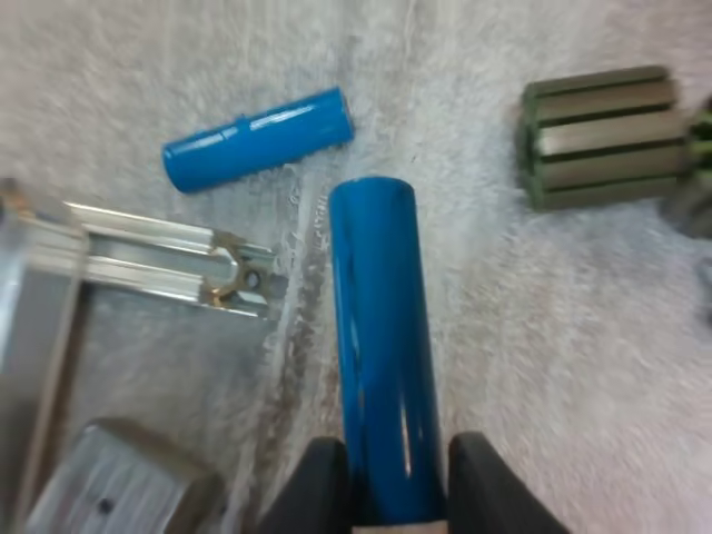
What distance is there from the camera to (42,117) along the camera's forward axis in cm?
25.4

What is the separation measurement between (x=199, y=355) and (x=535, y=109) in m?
0.138

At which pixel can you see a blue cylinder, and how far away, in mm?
[377,356], 102 mm

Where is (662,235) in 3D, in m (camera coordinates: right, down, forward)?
(0.096, -0.014, 0.225)

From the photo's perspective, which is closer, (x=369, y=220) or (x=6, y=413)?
(x=369, y=220)

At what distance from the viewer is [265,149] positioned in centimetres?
22.9

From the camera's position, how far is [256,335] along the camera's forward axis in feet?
0.773

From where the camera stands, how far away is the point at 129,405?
0.238 meters

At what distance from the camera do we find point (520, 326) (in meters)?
0.226

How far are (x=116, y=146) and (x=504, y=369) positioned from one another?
0.160 meters

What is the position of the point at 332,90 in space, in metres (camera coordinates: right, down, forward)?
(-0.013, -0.063, 0.226)

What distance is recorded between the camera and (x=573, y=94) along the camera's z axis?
0.200 metres

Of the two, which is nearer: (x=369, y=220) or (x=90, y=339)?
(x=369, y=220)

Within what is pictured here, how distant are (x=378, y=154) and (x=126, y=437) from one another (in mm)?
125

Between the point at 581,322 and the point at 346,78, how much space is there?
0.118 metres

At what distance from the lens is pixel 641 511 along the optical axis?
8.49 inches

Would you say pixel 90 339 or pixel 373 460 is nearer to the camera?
pixel 373 460

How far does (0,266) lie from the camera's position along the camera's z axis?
188mm
